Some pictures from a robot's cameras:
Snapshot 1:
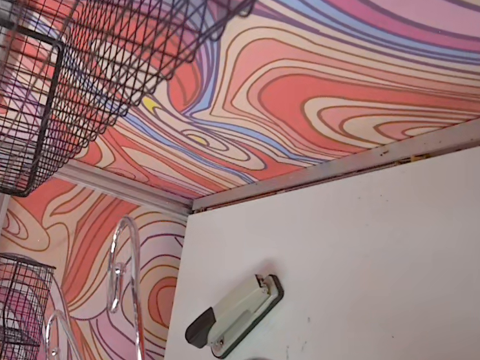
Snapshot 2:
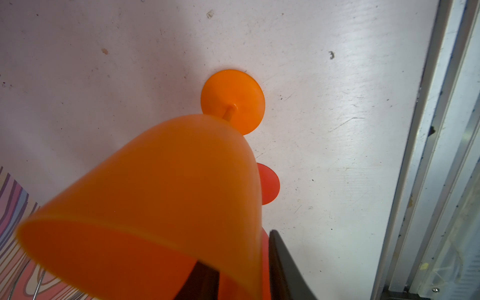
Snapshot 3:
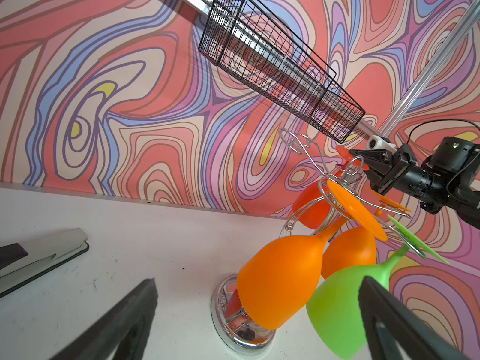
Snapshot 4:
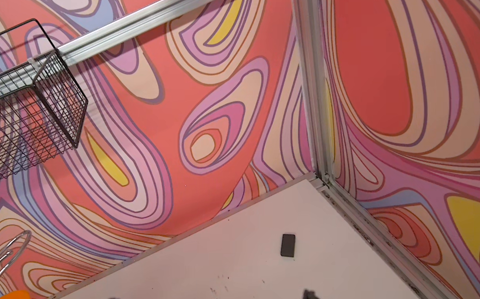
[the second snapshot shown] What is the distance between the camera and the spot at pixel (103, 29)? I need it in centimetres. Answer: Somewhere near 18.7 cm.
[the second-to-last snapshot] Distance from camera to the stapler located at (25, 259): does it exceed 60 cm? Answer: No
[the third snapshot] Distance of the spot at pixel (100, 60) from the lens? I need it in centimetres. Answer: Close to 40.3 cm.
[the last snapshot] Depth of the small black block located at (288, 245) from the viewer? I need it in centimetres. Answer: Roughly 54.6 cm from the viewpoint.
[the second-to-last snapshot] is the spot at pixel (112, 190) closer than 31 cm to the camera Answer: No
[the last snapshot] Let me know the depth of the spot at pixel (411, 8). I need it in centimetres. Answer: 33.9 cm, roughly.
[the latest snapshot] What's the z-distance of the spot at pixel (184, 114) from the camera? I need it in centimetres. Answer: Approximately 54.7 cm.
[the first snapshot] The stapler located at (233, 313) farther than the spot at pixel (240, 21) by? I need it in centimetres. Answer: Just about 20.0 cm.
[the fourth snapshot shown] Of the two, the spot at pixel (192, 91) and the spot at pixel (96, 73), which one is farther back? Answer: I think the spot at pixel (192, 91).
